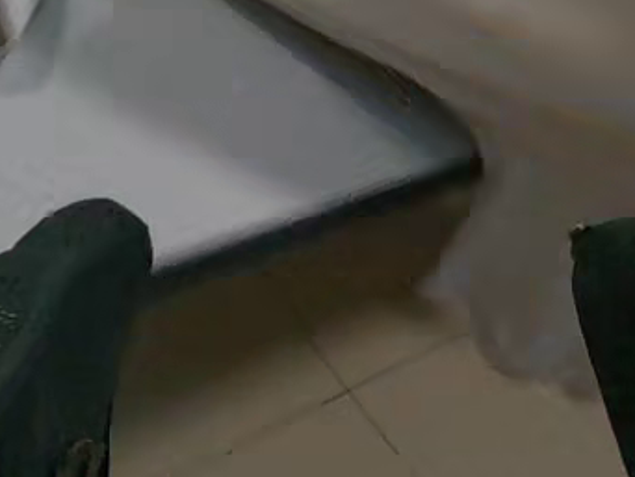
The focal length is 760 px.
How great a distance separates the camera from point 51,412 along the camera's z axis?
68 millimetres

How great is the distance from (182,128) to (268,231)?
0.046 metres

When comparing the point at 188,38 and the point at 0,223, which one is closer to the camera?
the point at 0,223

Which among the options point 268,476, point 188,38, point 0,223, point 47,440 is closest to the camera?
point 47,440

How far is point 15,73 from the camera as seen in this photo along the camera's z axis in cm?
22.2

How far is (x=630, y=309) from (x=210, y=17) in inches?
8.41

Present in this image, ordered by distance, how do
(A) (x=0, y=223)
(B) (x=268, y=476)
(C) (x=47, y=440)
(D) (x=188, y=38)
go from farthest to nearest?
1. (B) (x=268, y=476)
2. (D) (x=188, y=38)
3. (A) (x=0, y=223)
4. (C) (x=47, y=440)

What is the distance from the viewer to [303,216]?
21.7cm

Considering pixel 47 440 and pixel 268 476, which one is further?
pixel 268 476

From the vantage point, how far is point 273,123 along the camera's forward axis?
23.8 cm

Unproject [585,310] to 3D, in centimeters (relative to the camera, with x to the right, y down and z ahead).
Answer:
(3.3, 0.9, 9.5)

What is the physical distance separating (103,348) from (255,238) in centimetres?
12.6

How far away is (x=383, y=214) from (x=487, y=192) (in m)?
0.065

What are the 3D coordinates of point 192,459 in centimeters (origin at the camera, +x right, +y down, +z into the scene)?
(-15.1, 26.4, 91.0)

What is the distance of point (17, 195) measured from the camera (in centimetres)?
19.3

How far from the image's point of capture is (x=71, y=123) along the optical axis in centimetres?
21.6

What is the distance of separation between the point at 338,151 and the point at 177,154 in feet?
0.167

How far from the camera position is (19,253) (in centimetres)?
7.9

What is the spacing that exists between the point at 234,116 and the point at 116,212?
0.148 meters

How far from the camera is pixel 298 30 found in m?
0.271

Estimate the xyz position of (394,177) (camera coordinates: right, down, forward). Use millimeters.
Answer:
(24, -19, 234)

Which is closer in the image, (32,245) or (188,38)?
(32,245)

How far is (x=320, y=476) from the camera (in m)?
0.932
